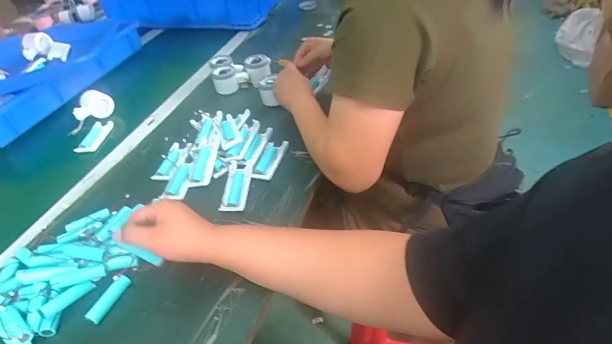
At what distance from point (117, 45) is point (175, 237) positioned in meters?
0.871

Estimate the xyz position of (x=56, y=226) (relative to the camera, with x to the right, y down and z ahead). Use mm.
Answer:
(-408, 89, 609)

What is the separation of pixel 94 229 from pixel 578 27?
2.360m

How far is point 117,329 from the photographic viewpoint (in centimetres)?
47.6

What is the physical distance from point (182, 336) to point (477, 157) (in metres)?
0.506

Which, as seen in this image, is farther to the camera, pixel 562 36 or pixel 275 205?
pixel 562 36

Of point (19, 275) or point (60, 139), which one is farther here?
point (60, 139)

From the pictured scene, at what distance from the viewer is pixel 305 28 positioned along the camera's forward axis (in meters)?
1.212

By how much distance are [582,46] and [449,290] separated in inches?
85.36

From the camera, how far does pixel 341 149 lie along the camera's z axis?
54.2 cm

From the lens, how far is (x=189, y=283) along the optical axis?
1.683 ft

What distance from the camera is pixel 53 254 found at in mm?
540

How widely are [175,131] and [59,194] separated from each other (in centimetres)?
42.8

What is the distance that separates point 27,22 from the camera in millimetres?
1324

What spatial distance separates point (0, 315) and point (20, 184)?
1.768 feet

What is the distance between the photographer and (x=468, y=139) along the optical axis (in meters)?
0.581

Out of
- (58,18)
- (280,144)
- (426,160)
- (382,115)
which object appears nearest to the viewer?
(382,115)

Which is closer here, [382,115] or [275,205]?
[382,115]

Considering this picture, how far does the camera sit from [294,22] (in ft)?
4.198

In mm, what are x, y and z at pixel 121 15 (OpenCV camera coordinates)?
(-644, -549, 1305)

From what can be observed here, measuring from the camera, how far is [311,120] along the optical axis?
0.639m

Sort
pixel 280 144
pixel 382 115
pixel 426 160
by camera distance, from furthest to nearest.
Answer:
pixel 280 144 → pixel 426 160 → pixel 382 115

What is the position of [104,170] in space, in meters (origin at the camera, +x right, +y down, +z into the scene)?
(-0.391, -0.003, 0.724)
